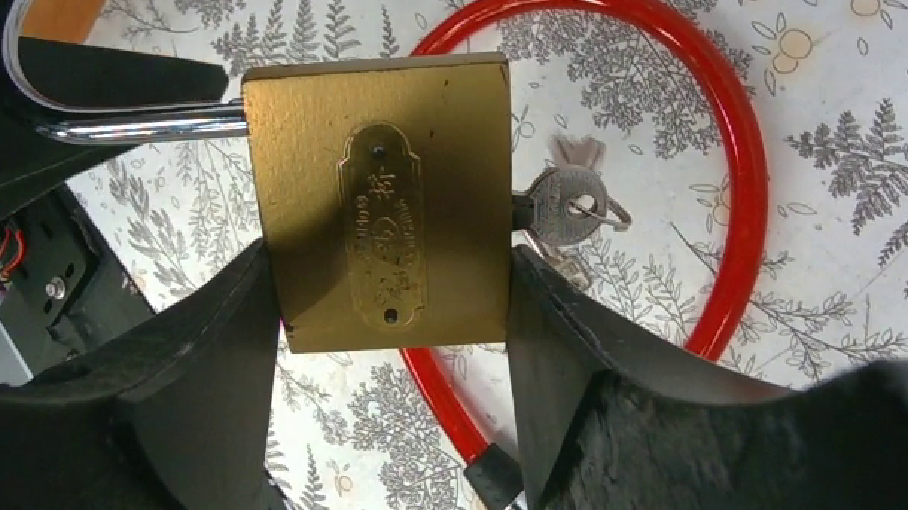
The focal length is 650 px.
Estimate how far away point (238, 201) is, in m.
0.36
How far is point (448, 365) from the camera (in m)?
0.30
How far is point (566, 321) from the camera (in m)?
0.10
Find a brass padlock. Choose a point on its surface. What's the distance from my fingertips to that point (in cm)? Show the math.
Where the fingertips would meet: pixel (395, 256), depth ≈ 14.9 cm
Brass padlock: pixel (377, 133), depth ≈ 12.1 cm
Forward = object depth - fingertip depth = 12.1 - 14.9 = -2.8 cm
Right of the fingertips ≈ -0.3 cm
Down from the fingertips ≈ -2.7 cm
Straight-line distance = √(forward² + right² + down²) = √((-2.8)² + (-0.3)² + (-2.7)²) = 3.9 cm
